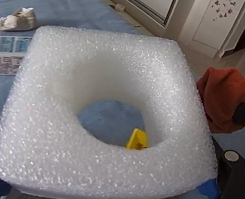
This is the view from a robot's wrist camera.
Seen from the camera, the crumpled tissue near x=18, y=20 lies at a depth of 321 mm.
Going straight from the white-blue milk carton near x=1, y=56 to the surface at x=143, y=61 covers 224 mm.
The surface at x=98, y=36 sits 100 mm from the camera.
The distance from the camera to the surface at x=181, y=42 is 1711 mm.
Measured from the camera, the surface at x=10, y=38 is 264 mm away.
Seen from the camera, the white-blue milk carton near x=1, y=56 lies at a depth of 236 mm.
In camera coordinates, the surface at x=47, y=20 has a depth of 396 mm.
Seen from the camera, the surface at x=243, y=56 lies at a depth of 2021 mm.
